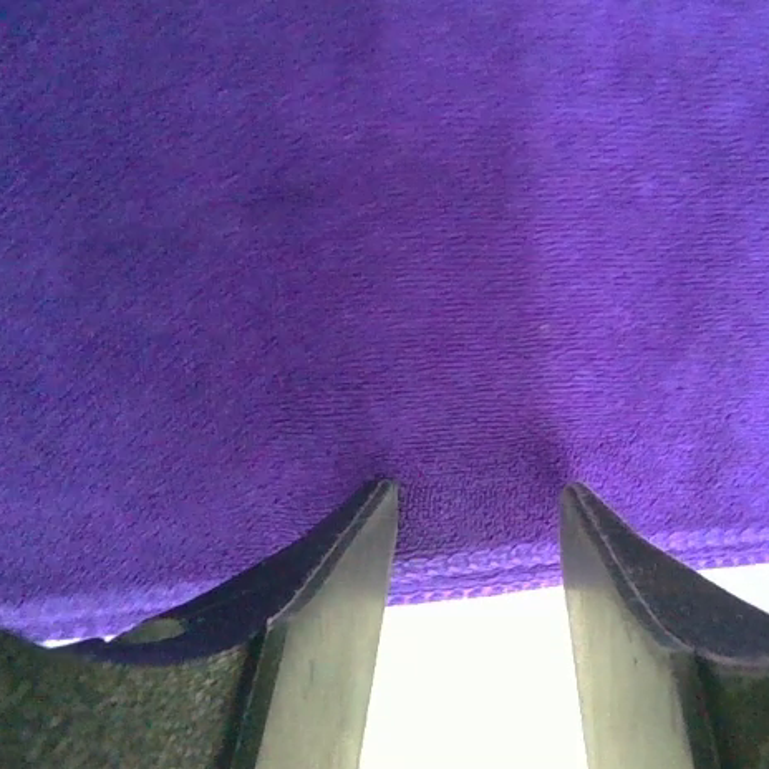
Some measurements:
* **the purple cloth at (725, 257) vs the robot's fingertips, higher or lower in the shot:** Higher.
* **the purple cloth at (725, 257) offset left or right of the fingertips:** Right 5 cm.
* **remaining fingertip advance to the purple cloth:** 3 cm.
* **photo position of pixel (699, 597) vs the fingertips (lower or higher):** Lower.
